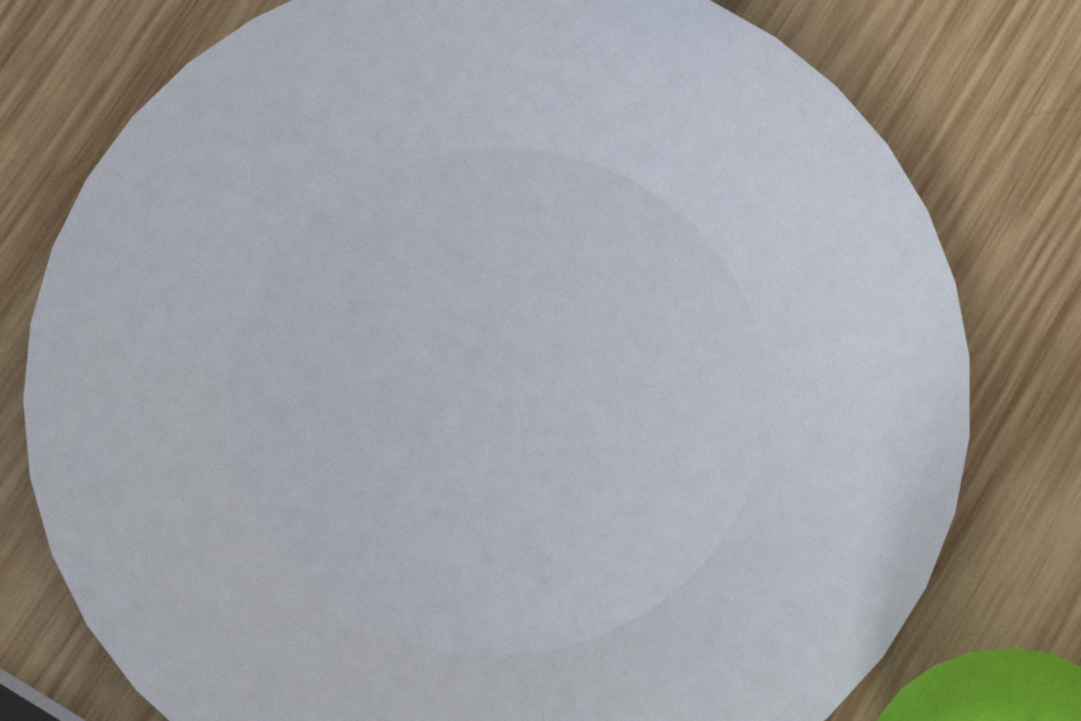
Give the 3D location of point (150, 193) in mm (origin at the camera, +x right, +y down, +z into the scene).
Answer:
(-109, -47, 1018)

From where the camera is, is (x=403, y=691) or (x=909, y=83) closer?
(x=403, y=691)

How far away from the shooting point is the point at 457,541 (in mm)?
992

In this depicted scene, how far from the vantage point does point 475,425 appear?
1.004 m

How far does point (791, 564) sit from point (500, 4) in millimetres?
184

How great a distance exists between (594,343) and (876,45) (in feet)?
0.407

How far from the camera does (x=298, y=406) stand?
100.6 cm

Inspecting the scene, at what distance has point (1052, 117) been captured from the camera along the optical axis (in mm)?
1040

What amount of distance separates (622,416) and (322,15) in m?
0.145

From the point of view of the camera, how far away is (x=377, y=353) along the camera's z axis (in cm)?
101.2

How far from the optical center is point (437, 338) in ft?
3.324

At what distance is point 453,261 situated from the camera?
1.021 metres

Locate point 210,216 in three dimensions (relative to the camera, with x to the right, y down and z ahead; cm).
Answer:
(-9.3, -4.0, 101.9)

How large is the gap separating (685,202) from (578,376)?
60 millimetres

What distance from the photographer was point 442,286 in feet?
3.341

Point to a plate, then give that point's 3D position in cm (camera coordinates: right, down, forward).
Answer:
[497,373], at (-1.2, 0.4, 100.9)
